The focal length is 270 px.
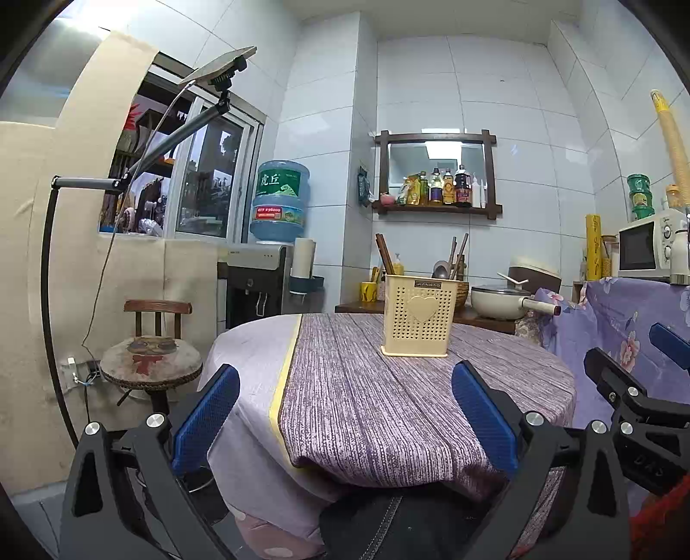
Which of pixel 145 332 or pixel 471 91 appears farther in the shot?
pixel 471 91

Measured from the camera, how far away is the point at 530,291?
3.346 ft

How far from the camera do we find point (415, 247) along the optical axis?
1505 millimetres

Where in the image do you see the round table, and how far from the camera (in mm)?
[367, 401], 303 mm

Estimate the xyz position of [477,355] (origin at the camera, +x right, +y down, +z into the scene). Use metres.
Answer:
(0.282, 0.141, 0.504)

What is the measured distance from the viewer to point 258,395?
0.949ft

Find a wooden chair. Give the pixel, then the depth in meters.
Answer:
(151,349), 0.608 meters

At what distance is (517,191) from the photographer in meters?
1.243

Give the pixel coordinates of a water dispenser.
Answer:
[259,276]

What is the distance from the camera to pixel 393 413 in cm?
27.3

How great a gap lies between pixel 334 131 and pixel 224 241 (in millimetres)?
817

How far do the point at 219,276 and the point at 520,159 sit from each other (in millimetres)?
1821

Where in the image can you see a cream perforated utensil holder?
[418, 321]

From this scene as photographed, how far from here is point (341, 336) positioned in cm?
62.3

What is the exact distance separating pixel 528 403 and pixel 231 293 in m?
1.198

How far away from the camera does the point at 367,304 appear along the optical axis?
1.298m

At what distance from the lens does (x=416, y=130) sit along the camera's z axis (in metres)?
1.454

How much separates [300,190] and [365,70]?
1.057m

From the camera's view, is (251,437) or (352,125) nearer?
(251,437)

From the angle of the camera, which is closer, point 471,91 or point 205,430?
point 205,430

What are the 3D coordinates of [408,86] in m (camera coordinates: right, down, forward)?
(0.448, -1.443, 1.439)
